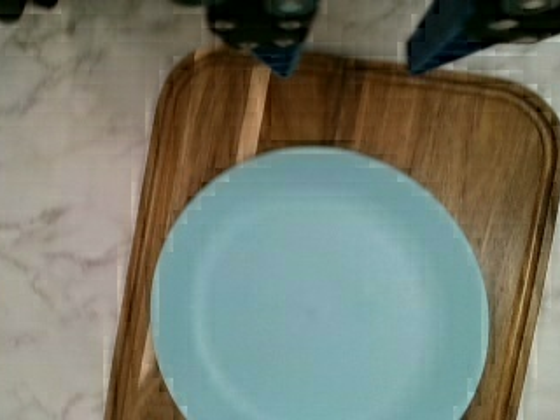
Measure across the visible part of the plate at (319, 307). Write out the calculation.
True size ≈ 24.5 cm
Opposite edges: (154, 283), (482, 283)
Apparent size = 482 - 154 = 328 px
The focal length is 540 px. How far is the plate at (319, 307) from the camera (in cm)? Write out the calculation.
Depth = focal length * true size / apparent size = 540 * 24.5 / 328 = 40.3 cm
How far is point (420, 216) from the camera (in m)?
0.393
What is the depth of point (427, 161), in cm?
41.1
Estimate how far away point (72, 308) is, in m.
0.485
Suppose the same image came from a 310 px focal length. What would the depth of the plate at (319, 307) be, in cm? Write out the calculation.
Depth = focal length * true size / apparent size = 310 * 24.5 / 328 = 23.2 cm
